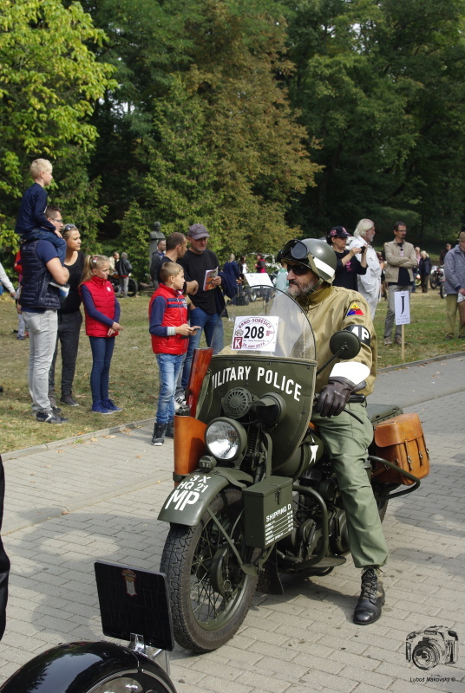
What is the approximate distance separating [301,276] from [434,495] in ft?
9.11

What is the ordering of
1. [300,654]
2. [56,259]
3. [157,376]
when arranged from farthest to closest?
[157,376] → [56,259] → [300,654]

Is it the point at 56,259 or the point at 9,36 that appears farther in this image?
the point at 9,36

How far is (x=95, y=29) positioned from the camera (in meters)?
24.7

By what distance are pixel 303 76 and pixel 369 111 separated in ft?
22.0

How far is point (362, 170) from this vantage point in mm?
53281

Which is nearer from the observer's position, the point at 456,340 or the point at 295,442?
the point at 295,442

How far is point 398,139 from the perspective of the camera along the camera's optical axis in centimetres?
4844

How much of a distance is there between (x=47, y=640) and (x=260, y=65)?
39.5 metres

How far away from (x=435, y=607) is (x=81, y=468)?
3706mm

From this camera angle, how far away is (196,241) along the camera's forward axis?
9.34m

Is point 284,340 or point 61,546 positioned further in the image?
point 61,546

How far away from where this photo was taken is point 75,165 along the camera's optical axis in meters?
35.8

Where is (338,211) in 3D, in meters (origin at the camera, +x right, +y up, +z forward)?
(7.33, 9.31, 54.22)

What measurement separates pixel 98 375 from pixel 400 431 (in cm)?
511

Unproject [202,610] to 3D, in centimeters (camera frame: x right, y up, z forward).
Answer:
(-14, -126, 375)

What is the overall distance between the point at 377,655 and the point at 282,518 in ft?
2.56

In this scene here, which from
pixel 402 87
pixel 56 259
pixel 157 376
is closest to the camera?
pixel 56 259

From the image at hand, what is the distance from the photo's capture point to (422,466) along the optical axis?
4.95 metres

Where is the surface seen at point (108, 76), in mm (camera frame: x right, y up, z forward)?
(-5164, 11209, 32594)

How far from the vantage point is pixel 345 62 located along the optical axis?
1825 inches

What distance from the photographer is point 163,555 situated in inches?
139

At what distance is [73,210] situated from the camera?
3619cm
